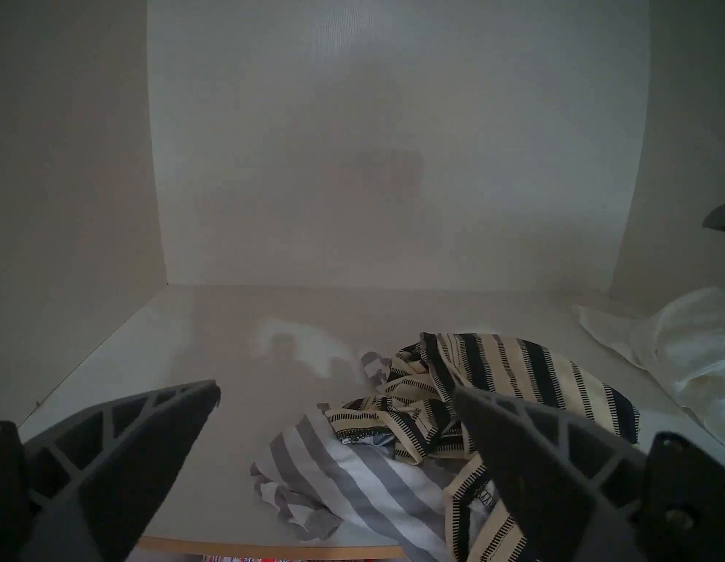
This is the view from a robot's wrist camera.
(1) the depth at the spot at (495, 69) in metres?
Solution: 0.603 m from the camera.
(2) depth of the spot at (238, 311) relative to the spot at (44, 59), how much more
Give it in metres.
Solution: The spot at (238, 311) is farther by 0.294 m.
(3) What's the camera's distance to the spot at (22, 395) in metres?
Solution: Depth: 0.296 m.
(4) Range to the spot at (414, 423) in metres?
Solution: 0.268 m, roughly.
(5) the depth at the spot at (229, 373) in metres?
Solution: Estimated at 0.417 m.
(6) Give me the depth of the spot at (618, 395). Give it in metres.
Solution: The spot at (618, 395) sits about 0.252 m away.
